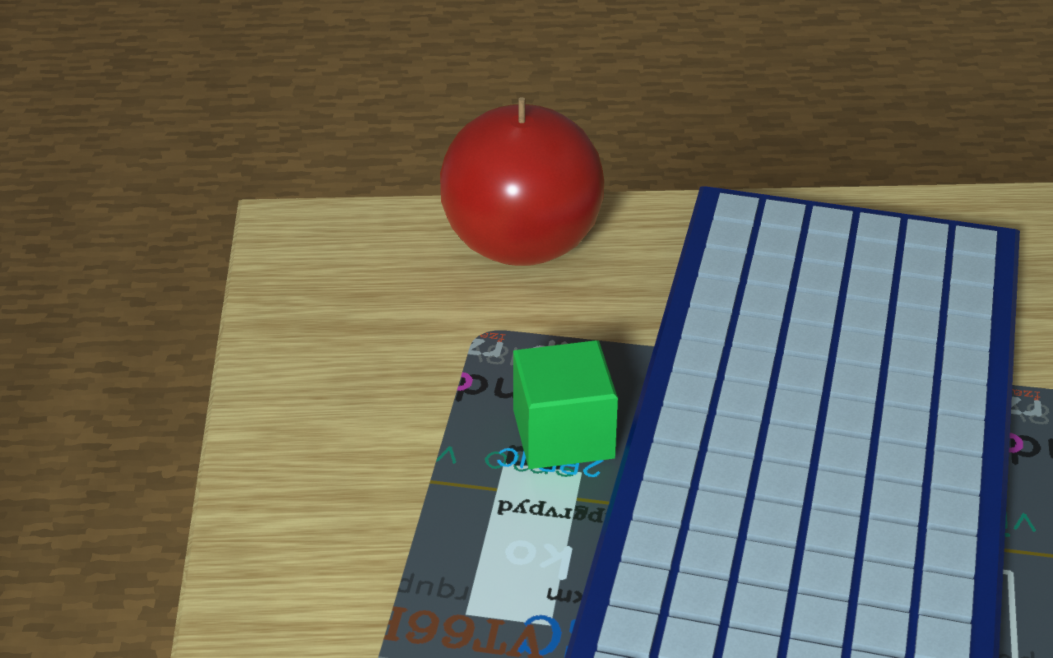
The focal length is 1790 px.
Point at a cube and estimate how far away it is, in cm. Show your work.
Location: (564, 404)
Opposite edges: (558, 345), (573, 463)
Size in the image = √((573 - 558)² + (463 - 345)²) = 119 px
True size ≈ 4.2 cm
Depth = focal length · true size / size in the image = 1790 · 4.2 / 119 = 63.2 cm
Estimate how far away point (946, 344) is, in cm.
65.9
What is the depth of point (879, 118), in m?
2.312
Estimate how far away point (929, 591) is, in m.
0.564
